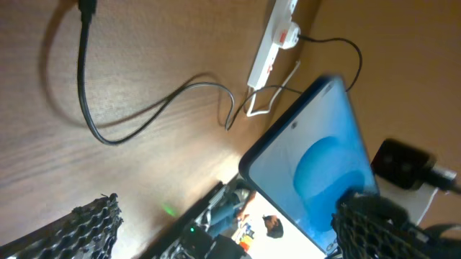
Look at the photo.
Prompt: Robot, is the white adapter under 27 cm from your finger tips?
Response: no

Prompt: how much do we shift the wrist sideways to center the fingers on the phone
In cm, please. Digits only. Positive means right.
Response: 4.6

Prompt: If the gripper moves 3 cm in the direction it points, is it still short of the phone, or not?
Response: yes

